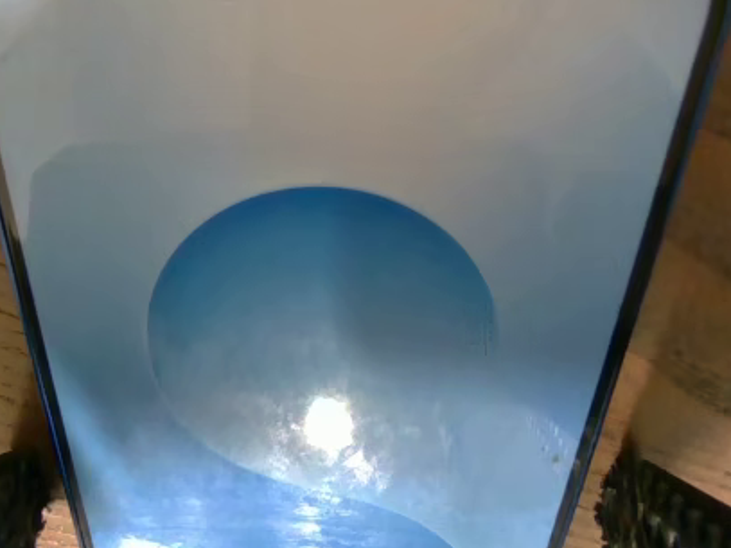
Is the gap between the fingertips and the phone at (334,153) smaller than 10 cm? yes
